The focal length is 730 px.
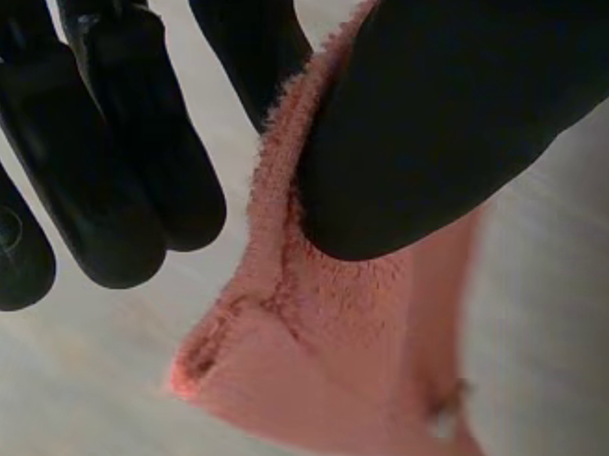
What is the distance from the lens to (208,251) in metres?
0.557

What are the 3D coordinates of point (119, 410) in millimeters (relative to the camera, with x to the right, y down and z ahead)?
(-140, 139, 534)

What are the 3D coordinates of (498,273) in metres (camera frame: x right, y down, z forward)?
(0.141, 0.035, 0.561)

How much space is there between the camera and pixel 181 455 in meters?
0.529

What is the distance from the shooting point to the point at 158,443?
53.0cm

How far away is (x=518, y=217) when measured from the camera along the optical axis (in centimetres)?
57.0

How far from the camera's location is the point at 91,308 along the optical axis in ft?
1.794

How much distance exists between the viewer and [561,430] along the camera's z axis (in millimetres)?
541

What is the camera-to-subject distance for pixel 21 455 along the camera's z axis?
524mm

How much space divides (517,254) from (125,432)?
0.321m

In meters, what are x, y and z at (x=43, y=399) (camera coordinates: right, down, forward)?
(-0.201, 0.132, 0.533)

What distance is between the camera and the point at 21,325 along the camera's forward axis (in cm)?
54.2

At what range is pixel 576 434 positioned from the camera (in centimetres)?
54.1
